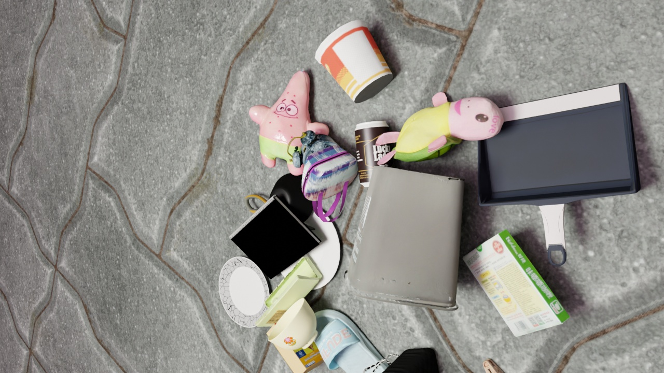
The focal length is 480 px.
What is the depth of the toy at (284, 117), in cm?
108.6
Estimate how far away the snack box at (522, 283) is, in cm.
82.4
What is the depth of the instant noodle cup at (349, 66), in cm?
96.2
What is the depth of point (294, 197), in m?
1.073
